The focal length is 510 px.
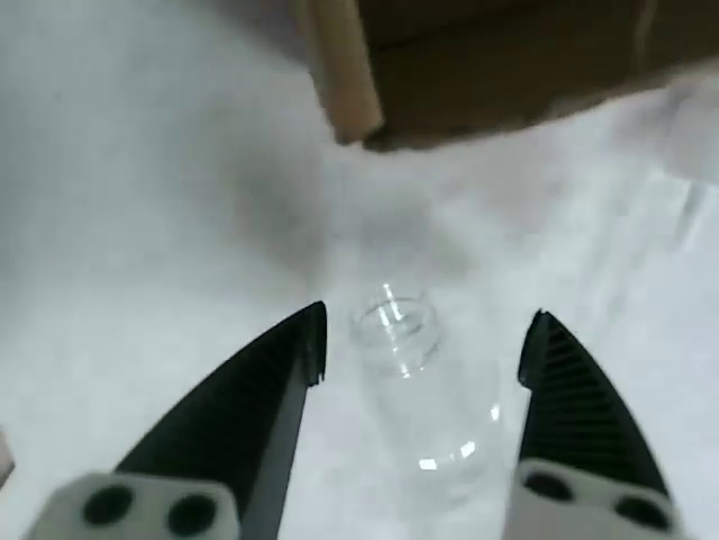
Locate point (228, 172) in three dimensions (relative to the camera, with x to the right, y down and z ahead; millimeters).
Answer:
(-43, -30, 155)

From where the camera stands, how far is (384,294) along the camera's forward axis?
0.192 metres

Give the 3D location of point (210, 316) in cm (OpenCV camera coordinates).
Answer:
(-5.5, 1.6, 17.5)

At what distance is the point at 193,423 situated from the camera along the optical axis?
3.74 inches

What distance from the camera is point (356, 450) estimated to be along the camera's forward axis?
231 millimetres

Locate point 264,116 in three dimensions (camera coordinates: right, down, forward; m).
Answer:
(-0.031, -0.045, 0.149)

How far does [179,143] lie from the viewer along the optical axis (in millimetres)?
147

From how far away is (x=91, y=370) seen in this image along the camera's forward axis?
17.6cm

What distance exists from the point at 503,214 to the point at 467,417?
10.1cm

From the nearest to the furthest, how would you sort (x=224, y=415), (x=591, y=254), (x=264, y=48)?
(x=224, y=415), (x=264, y=48), (x=591, y=254)

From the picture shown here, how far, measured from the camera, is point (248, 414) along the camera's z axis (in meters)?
0.099

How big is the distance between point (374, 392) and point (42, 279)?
0.129 metres

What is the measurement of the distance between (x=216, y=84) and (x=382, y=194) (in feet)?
0.203

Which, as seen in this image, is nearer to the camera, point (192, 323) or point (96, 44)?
point (96, 44)

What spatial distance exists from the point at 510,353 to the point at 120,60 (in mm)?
178

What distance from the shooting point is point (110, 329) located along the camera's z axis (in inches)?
6.71

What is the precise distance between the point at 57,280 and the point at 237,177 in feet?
0.213

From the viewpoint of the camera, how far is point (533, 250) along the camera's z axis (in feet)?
0.646

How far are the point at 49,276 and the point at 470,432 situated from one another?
183 mm

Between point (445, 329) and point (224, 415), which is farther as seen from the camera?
point (445, 329)

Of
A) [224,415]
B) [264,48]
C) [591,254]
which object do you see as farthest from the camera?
[591,254]

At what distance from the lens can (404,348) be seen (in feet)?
0.679
